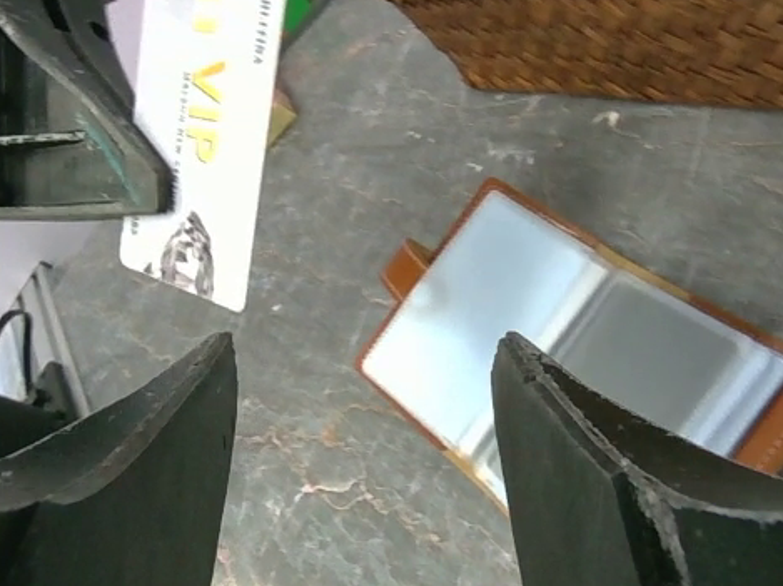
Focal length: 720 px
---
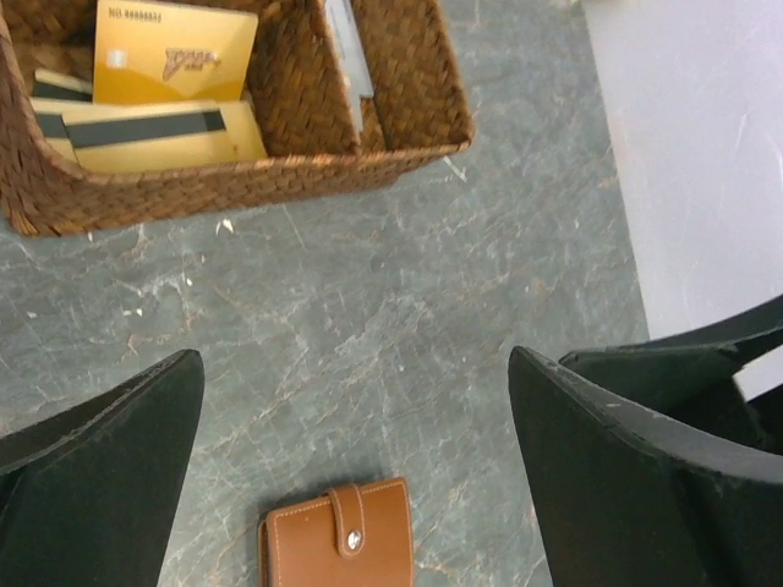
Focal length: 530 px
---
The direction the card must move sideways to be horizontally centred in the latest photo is right.
